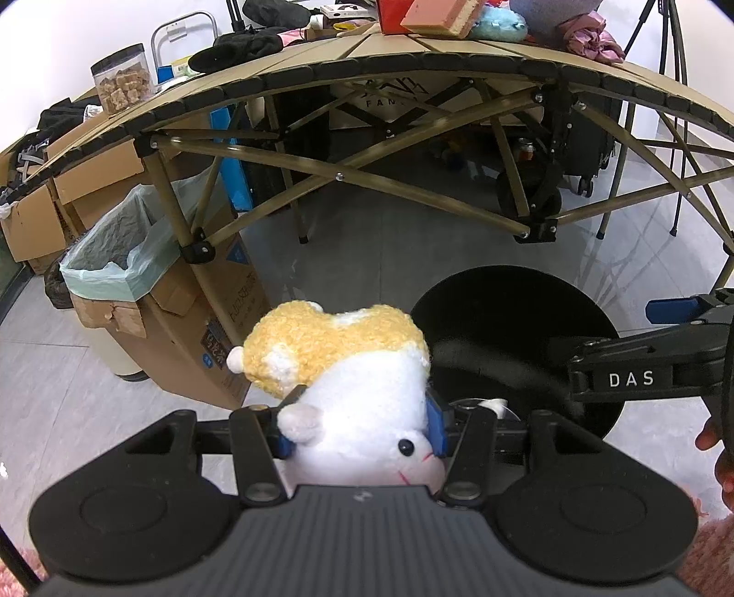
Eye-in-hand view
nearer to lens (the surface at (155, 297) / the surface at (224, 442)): surface at (224, 442)
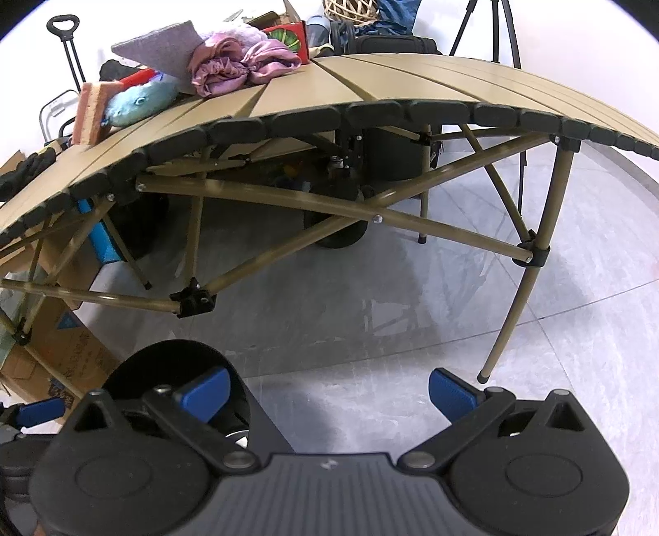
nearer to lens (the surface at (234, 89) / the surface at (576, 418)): surface at (576, 418)
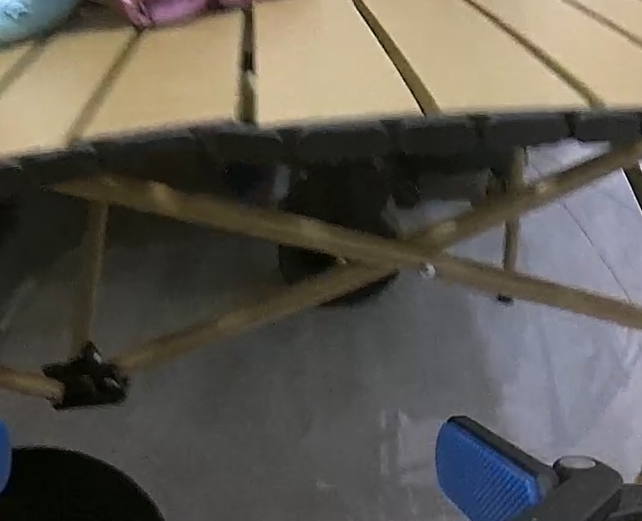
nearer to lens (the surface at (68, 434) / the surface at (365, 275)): surface at (365, 275)
